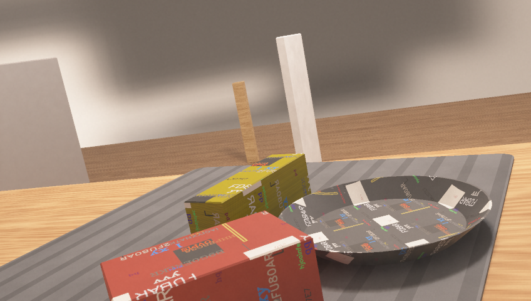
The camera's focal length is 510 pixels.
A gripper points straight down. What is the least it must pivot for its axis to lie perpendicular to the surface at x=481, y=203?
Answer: about 43 deg
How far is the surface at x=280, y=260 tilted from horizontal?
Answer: about 90 deg
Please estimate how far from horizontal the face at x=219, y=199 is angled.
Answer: about 2 deg
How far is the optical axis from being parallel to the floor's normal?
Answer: about 78 deg
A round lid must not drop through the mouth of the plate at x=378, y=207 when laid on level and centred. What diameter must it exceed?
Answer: about 13.8 cm
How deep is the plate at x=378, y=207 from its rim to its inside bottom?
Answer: about 1.4 cm
